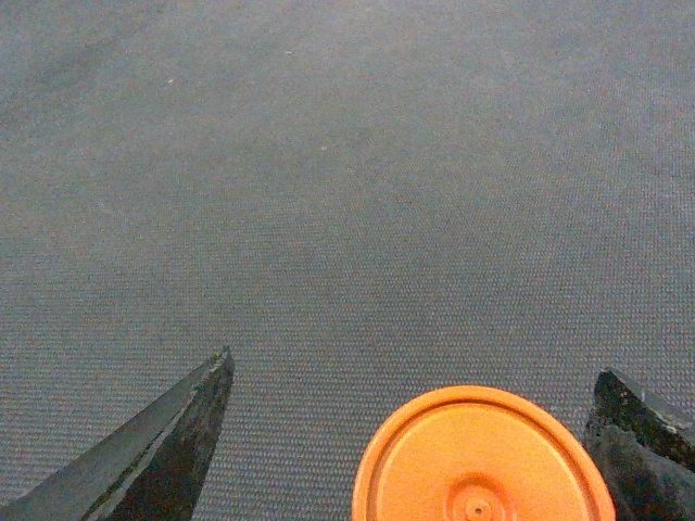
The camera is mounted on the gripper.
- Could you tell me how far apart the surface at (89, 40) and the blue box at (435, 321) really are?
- I can't spot any blue box.
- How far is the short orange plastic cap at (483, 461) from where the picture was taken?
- Close to 7.9 centimeters.
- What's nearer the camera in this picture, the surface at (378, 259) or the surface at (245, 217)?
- The closer one is the surface at (378, 259).
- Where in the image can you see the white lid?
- I can't spot any white lid.
